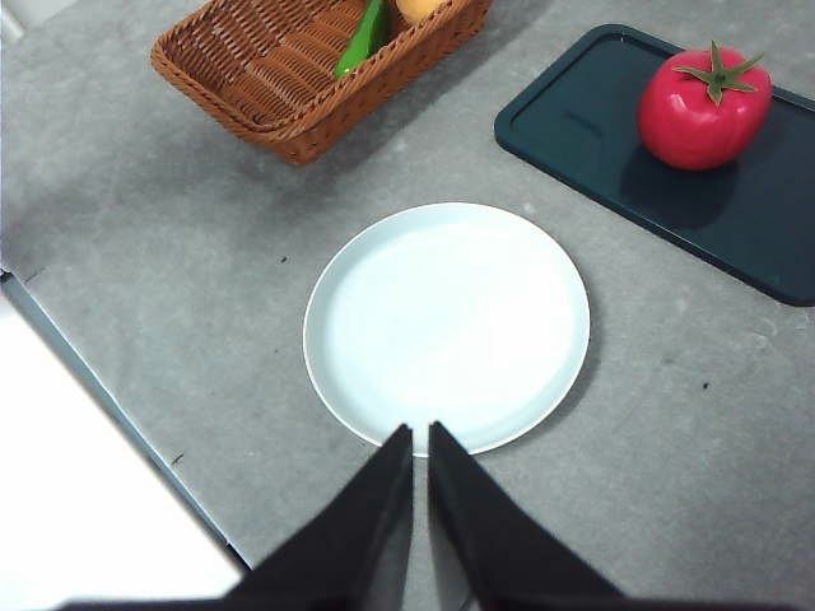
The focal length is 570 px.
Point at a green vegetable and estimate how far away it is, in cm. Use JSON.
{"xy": [372, 35], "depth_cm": 49.4}
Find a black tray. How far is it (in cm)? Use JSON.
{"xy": [743, 215], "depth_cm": 38.9}
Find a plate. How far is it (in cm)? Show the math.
Position in the image: (448, 315)
Endpoints: (303, 335), (589, 321)
Apparent size = √((589 - 303)² + (335 - 321)²) = 286 px
True size ≈ 18.5 cm
Distance = focal length × true size / apparent size = 570 × 18.5 / 286 = 36.9 cm
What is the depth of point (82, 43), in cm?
63.0
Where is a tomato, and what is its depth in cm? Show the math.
Position in the image: (706, 101)
Endpoints: (644, 90), (760, 124)
Apparent size = √((760 - 644)² + (124 - 90)²) = 121 px
True size ≈ 7.5 cm
Distance = focal length × true size / apparent size = 570 × 7.5 / 121 = 35.3 cm
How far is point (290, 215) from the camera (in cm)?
45.8
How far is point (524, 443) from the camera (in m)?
0.341
